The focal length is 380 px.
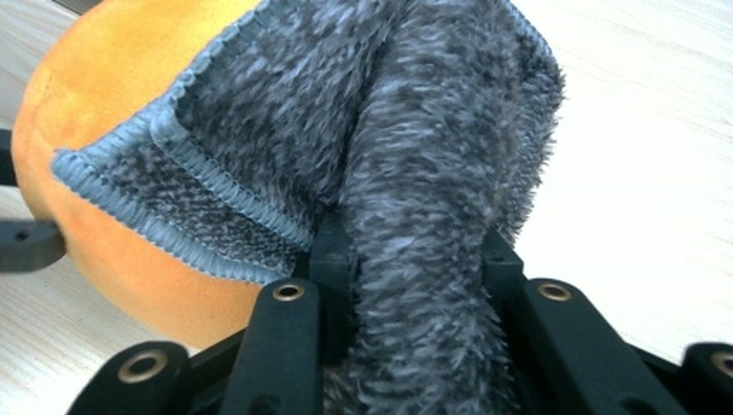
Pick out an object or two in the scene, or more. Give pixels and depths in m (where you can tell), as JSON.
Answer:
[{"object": "fuzzy grey cloth", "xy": [433, 130], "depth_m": 0.079}, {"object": "orange toy", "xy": [95, 111]}]

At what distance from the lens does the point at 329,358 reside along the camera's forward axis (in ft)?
0.24

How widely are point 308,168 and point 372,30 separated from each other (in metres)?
0.03

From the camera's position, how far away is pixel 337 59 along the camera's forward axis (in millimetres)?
83

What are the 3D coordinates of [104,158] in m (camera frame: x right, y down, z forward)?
(-0.050, -0.009, 0.071)

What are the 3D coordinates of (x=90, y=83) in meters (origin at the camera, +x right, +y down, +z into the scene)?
(-0.080, -0.036, 0.108)

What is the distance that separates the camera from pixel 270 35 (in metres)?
0.08

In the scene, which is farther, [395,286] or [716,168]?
[716,168]

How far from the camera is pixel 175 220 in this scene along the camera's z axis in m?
0.08

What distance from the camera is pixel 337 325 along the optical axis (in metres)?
0.07

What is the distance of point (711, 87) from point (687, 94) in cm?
1.8

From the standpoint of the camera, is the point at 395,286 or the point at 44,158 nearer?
the point at 395,286

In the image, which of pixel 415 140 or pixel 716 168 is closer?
pixel 415 140

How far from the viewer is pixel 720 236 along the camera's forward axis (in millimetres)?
194

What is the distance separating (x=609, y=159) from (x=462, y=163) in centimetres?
17.9

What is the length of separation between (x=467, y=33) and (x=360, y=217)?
0.154 feet

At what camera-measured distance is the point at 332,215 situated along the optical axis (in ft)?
0.30

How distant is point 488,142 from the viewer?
0.272 feet
